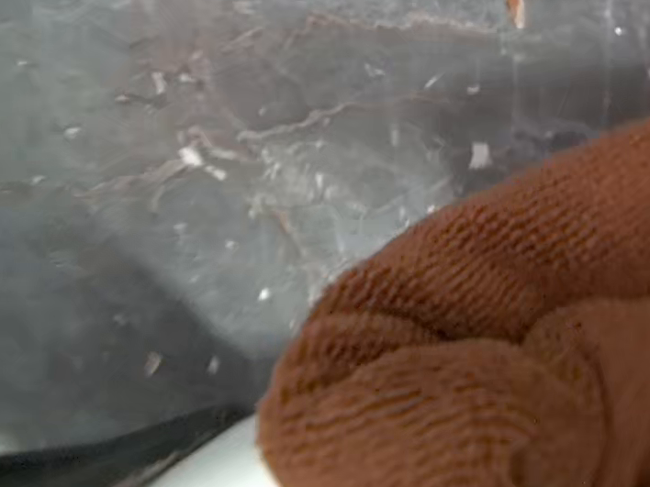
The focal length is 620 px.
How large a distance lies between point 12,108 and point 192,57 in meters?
0.056

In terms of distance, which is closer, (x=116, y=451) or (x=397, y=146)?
(x=397, y=146)

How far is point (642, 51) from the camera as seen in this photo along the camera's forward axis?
0.284 ft

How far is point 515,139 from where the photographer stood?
0.102m

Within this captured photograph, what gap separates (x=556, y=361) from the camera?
0.080 m

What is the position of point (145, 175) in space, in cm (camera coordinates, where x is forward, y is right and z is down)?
(15.1, -3.8, -1.5)

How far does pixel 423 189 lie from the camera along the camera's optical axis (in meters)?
0.115

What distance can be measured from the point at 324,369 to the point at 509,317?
0.027m

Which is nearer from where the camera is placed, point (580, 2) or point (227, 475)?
point (580, 2)

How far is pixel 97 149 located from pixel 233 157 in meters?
0.038

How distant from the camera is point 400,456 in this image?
0.241ft

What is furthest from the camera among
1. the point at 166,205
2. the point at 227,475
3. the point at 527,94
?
the point at 166,205

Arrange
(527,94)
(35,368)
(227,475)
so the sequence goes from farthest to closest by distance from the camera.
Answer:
(35,368) → (227,475) → (527,94)

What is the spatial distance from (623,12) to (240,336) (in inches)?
4.16

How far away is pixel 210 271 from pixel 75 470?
0.043 m

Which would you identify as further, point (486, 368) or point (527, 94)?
point (527, 94)

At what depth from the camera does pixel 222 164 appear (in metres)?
0.138

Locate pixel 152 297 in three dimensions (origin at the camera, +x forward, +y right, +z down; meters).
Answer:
(0.162, -0.038, 0.011)

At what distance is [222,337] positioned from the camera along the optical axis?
0.508ft

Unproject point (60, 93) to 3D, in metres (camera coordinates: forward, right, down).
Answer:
(0.156, -0.057, -0.033)

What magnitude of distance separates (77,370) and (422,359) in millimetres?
133

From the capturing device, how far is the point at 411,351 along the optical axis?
0.078 m

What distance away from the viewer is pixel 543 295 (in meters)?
0.086
